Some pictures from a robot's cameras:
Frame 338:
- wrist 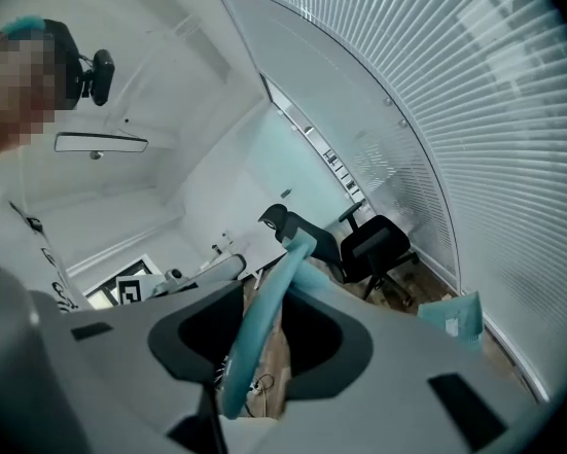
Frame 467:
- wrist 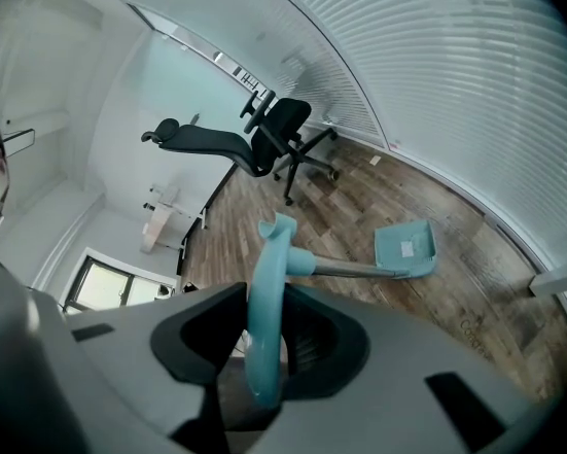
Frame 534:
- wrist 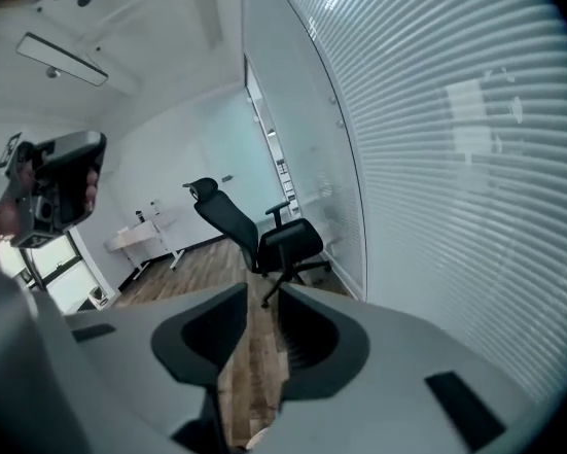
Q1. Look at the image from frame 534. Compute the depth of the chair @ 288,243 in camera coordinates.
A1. approximately 0.93 m

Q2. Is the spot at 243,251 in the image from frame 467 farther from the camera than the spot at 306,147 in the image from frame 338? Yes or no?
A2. no

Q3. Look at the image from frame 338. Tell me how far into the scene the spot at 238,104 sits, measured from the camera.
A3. approximately 2.23 m

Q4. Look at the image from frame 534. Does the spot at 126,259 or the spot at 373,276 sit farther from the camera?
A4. the spot at 126,259

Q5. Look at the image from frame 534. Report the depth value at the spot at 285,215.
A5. approximately 2.90 m

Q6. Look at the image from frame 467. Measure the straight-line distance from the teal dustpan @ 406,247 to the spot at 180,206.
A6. approximately 3.19 m

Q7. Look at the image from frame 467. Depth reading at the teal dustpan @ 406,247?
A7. approximately 0.58 m

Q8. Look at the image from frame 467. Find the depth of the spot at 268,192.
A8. approximately 1.52 m

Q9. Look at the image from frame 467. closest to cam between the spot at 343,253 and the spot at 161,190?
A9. the spot at 343,253

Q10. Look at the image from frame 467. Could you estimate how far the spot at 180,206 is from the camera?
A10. approximately 2.56 m

